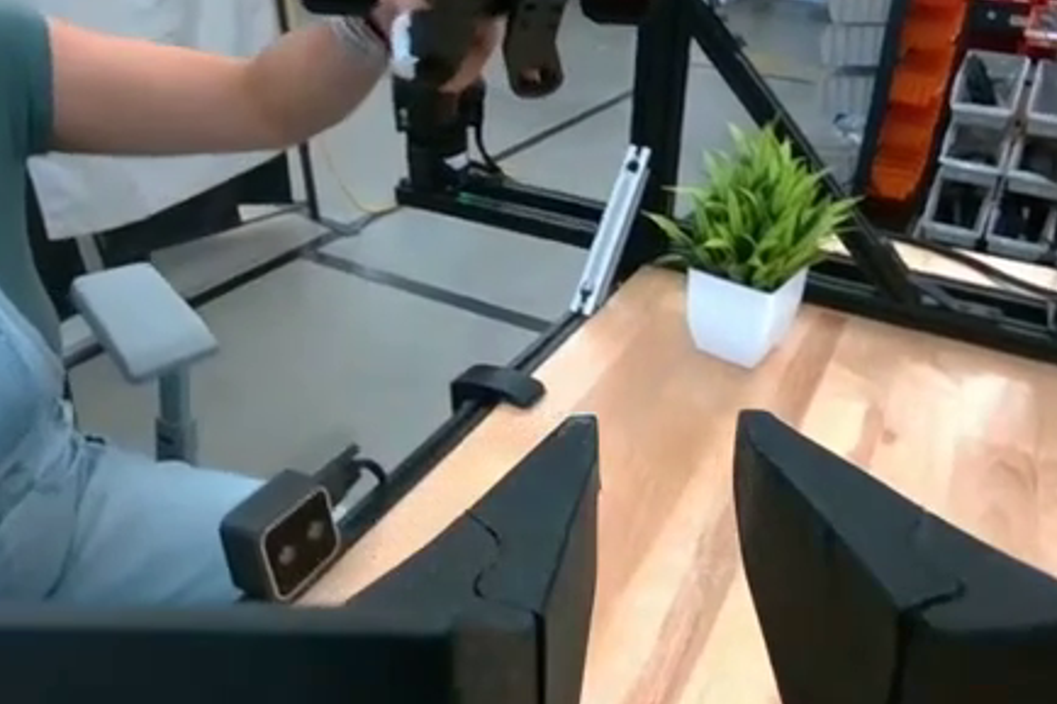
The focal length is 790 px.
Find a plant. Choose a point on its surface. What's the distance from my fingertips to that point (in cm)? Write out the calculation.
Where the fingertips would meet: at (660, 442), depth ≈ 10.9 cm
Plant: at (765, 218), depth ≈ 51.1 cm
Forward = object depth - fingertip depth = 51.1 - 10.9 = 40.2 cm
Right of the fingertips ≈ 10.7 cm
Down from the fingertips ≈ -7.6 cm
Distance = √(forward² + right² + down²) = √(40.2² + 10.7² + (-7.6)²) = 42.3 cm
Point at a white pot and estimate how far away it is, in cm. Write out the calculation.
Pixel: (739, 317)
Edge pixels: (688, 319), (792, 317)
Apparent size = √((792 - 688)² + (319 - 317)²) = 104 px
True size ≈ 7.5 cm
Depth = focal length × true size / apparent size = 790 × 7.5 / 104 = 57.0 cm
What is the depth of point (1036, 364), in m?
0.58
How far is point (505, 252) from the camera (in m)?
2.49
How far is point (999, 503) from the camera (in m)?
0.46
